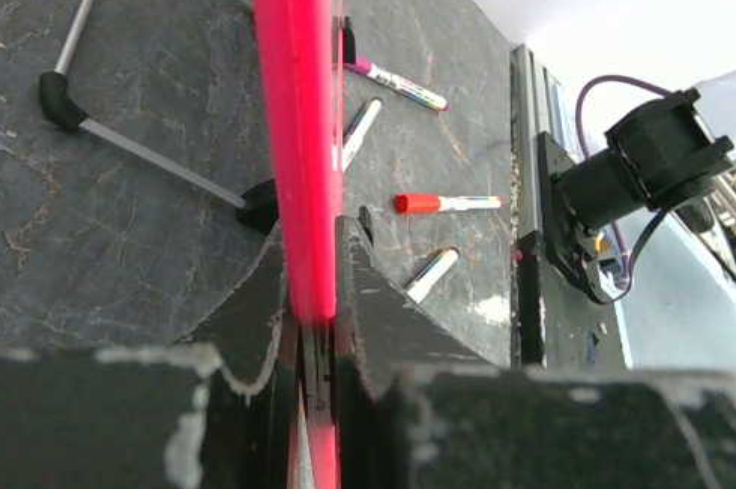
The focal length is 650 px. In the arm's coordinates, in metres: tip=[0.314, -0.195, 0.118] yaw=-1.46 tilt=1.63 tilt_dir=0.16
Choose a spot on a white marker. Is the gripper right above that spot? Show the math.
White marker: at (436, 266)
Spot straight below the gripper: (96, 391)
Error right in the image ≈ 0.188 m
Error up in the image ≈ 0.130 m
Image right, in the arm's axes = (cos(yaw), sin(yaw)) = (cos(-1.46), sin(-1.46)) = (0.111, -0.994)
Image up, in the arm's axes = (-sin(yaw), cos(yaw)) = (0.994, 0.111)
Move = error right × image right + error up × image up = 0.188 × (0.111, -0.994) + 0.130 × (0.994, 0.111) = (0.150, -0.172) m
Goal = tip + move = (0.314, -0.195) + (0.150, -0.172) = (0.464, -0.367) m
Length of the move = √(0.150² + (-0.172)²) = 0.228 m
Lined up (within 0.02 m)? 0.228 ≥ 0.02, so no
